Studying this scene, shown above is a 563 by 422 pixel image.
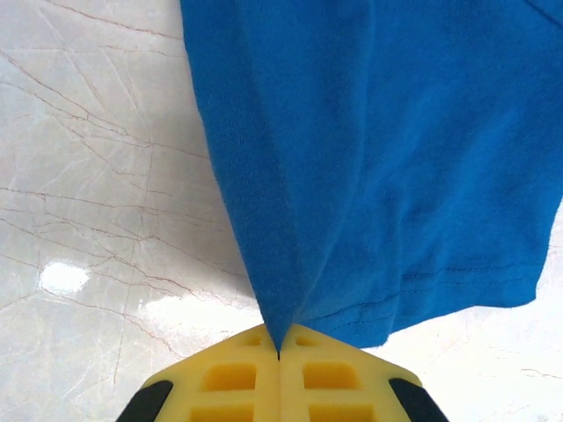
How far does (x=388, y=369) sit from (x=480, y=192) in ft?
0.390

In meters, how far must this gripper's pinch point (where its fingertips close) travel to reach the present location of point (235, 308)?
0.049

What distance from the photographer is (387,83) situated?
0.133m

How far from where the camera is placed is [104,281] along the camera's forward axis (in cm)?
12.4

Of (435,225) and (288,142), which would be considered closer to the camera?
(288,142)

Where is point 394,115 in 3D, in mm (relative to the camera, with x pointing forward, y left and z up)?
(134, -46, 38)

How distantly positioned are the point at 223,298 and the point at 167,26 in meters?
0.100

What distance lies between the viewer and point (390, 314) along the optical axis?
5.91 inches

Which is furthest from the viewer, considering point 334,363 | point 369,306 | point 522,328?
point 522,328

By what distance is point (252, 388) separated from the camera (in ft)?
0.235

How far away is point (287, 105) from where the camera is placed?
0.403ft

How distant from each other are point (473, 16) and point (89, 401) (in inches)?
8.31

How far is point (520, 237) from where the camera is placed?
160 millimetres

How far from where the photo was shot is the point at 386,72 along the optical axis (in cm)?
13.3

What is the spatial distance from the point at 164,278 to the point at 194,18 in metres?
0.092

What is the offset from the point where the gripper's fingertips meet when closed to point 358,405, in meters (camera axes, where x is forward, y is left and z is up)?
(-0.035, -0.013, 0.002)

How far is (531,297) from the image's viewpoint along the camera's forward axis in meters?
0.168

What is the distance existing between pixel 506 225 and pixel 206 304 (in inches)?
5.47

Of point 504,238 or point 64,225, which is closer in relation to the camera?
point 64,225

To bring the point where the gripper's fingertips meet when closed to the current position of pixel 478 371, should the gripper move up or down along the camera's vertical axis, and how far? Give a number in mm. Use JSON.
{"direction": "down", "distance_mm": 48}

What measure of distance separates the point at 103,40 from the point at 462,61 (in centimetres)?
13.5

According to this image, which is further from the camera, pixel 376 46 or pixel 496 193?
pixel 496 193

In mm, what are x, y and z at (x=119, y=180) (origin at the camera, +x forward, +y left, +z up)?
(119, 55, 11)

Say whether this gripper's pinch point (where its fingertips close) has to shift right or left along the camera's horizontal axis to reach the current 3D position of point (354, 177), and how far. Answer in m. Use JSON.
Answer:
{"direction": "right", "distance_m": 0.029}

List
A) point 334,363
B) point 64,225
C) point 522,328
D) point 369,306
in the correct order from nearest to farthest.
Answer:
point 334,363 → point 64,225 → point 369,306 → point 522,328

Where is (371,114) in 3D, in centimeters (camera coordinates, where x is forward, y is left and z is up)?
(13.2, -3.7, 3.7)

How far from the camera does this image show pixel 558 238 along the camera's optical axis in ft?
0.576
